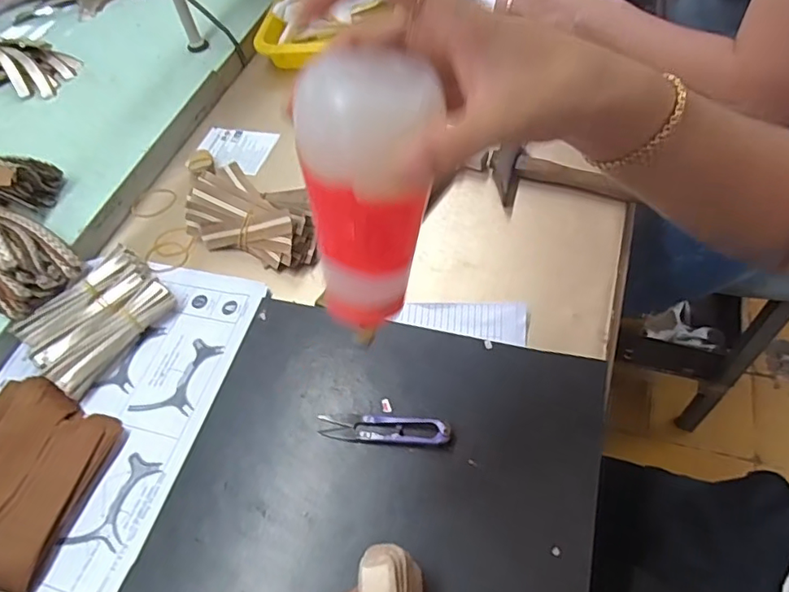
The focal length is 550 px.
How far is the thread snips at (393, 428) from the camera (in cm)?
42.3
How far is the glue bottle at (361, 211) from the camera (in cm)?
26.2
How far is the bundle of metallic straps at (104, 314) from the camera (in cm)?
52.4
